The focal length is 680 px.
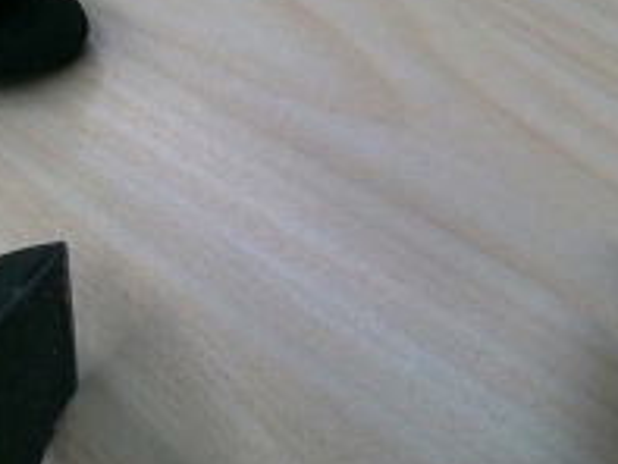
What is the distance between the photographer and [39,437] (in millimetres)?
78

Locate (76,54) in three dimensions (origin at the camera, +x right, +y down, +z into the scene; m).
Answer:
(-0.046, -0.035, 0.132)

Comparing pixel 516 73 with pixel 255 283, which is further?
pixel 516 73

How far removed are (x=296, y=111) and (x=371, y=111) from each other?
1.4 cm

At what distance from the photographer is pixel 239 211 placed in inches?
4.59

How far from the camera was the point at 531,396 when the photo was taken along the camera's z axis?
0.338ft

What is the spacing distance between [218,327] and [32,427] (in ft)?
0.118

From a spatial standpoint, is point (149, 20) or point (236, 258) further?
point (149, 20)

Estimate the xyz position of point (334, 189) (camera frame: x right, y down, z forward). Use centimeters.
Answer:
(0.4, -0.7, 11.9)

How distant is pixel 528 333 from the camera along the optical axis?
0.108m

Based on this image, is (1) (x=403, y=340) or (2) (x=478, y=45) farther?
(2) (x=478, y=45)

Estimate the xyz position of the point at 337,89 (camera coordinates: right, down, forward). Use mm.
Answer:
(5, -27, 129)

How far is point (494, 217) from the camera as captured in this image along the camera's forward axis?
0.117m

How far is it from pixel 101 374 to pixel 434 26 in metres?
0.091

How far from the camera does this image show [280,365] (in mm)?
104

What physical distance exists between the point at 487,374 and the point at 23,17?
103 millimetres

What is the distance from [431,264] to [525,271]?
15 mm

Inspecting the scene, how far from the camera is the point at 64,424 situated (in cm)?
9.9

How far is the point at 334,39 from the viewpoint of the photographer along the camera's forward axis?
0.444 feet

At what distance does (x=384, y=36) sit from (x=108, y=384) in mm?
84

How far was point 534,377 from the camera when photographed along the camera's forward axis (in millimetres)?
104
